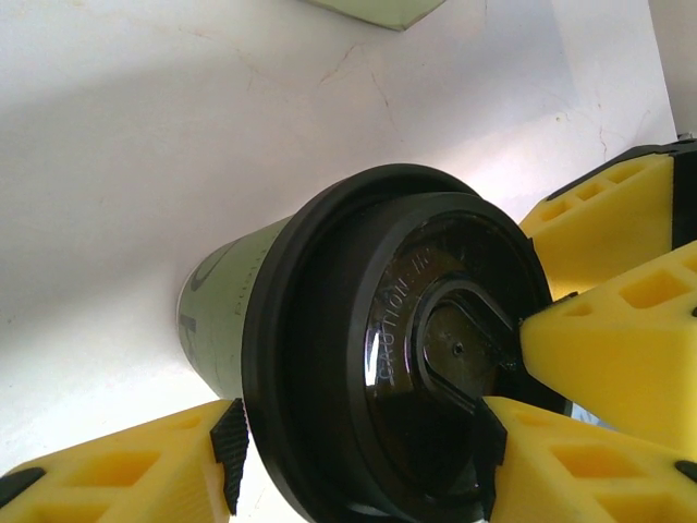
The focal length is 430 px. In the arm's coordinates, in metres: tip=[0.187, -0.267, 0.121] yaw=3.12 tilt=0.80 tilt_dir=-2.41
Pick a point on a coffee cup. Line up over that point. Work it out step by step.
Coffee cup: at (218, 316)
Where the gripper would land: (356, 420)
Offset right in the image ≈ -0.017 m
Offset up in the image ≈ 0.021 m
Image right, in the arm's axes = (cos(yaw), sin(yaw)) = (cos(3.12), sin(3.12)) = (-1.000, 0.022)
Image up, in the arm's axes = (-sin(yaw), cos(yaw)) = (-0.022, -1.000)
Move = offset right × image right + offset up × image up = -0.017 × (-1.000, 0.022) + 0.021 × (-0.022, -1.000) = (0.017, -0.021) m
New position = tip + move = (0.187, -0.267) + (0.017, -0.021) = (0.204, -0.288) m
Length of the move = √(0.017² + (-0.021)²) = 0.027 m
Lined up before the move (within 0.02 m)? 0.027 ≥ 0.02, so no
